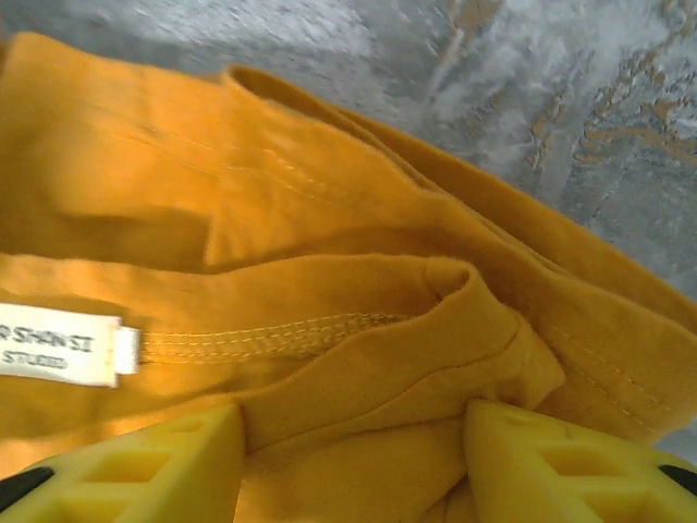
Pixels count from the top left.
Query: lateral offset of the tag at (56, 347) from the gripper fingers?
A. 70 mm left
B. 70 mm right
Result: A
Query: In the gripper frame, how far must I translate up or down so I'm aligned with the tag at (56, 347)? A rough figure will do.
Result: 12 mm up
